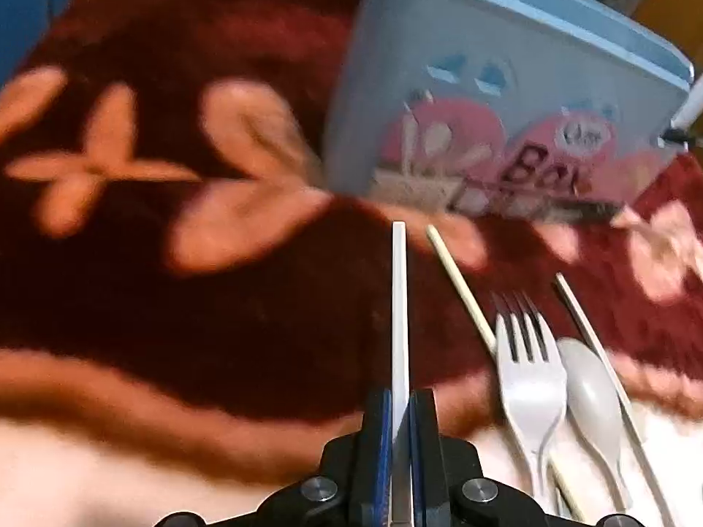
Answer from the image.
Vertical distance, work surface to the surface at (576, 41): 10cm
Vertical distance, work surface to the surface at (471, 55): 8cm
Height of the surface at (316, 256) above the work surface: 0cm
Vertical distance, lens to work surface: 14cm
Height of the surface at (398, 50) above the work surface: 7cm
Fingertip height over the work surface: 2cm
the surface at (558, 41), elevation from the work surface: 10cm
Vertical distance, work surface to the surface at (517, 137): 5cm
